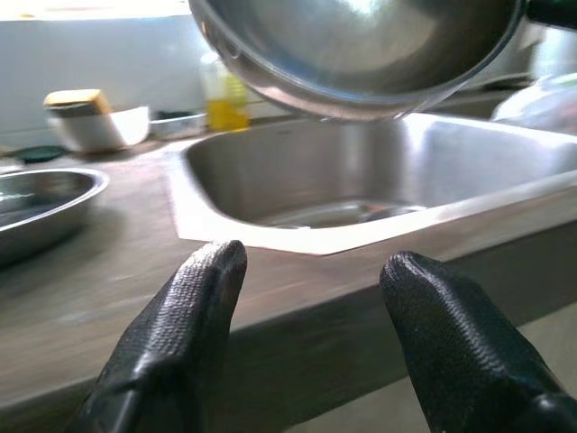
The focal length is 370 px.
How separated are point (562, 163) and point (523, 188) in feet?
0.715

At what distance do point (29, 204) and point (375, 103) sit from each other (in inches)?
12.08

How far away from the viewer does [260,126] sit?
2.153ft

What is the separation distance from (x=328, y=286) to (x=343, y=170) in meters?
0.556

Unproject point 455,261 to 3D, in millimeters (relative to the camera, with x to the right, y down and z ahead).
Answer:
(92, 27, 207)

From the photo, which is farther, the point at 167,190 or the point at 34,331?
the point at 167,190

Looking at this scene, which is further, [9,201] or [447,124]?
[447,124]

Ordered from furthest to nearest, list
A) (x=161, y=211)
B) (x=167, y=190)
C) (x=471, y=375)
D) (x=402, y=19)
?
(x=167, y=190) → (x=161, y=211) → (x=402, y=19) → (x=471, y=375)

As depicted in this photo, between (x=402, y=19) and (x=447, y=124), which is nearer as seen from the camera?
(x=402, y=19)

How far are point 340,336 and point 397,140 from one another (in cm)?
55.2

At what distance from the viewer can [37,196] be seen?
31.2 cm

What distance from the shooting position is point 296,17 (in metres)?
0.192

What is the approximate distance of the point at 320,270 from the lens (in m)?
0.202

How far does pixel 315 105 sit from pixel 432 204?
55.7 centimetres

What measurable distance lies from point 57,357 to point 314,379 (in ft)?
0.394

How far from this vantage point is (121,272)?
21.3cm

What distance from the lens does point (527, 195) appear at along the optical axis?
282 millimetres

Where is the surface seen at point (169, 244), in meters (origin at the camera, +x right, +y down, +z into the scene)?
(-0.083, 0.021, 0.243)

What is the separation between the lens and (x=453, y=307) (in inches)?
2.79

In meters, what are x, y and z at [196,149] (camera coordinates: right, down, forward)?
(-0.147, -0.098, 0.556)

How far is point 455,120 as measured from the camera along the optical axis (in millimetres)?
591

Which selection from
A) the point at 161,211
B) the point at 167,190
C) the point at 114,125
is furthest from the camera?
the point at 114,125

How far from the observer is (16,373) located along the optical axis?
0.147 meters
